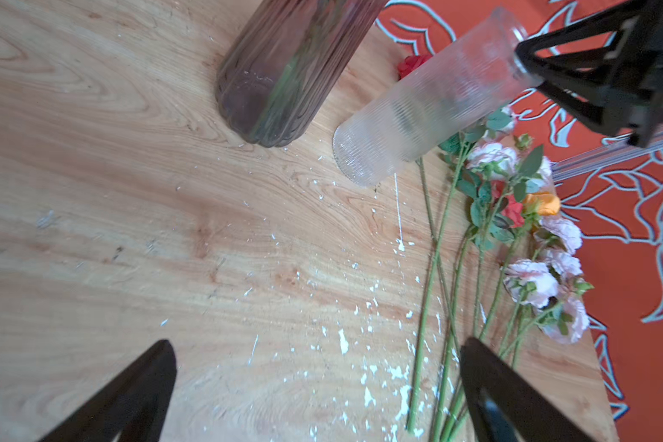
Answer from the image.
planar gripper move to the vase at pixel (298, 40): 1 cm left, 8 cm up
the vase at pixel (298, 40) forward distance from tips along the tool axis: 17 cm
